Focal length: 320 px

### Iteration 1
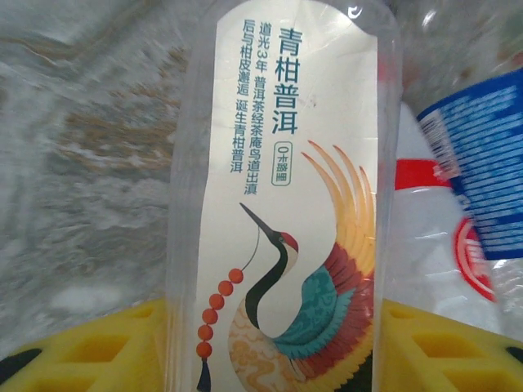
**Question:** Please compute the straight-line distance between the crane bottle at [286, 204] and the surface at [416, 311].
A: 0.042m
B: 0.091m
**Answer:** A


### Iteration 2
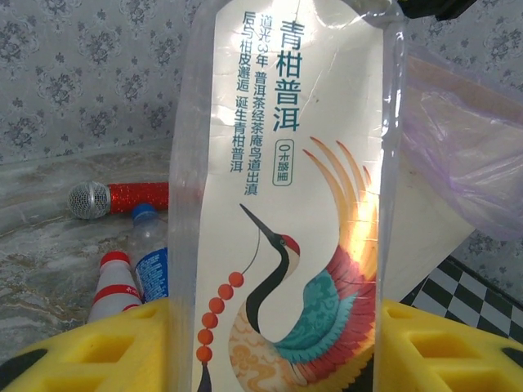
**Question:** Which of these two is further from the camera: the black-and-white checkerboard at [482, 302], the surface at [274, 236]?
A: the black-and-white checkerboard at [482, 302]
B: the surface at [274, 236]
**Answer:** A

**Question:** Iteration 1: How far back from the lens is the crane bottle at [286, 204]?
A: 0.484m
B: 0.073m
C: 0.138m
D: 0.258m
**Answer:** B

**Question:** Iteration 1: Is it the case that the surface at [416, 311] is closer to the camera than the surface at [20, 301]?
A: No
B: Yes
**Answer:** B

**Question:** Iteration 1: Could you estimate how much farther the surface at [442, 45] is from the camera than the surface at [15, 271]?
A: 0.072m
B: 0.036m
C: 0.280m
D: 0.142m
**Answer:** B

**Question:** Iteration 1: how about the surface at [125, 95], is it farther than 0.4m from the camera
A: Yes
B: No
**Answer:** B

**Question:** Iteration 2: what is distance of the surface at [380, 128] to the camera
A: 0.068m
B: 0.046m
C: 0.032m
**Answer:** A

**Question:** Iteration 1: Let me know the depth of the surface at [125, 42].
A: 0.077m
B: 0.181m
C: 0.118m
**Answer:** B

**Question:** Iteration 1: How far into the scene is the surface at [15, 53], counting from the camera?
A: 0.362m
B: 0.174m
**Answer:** B

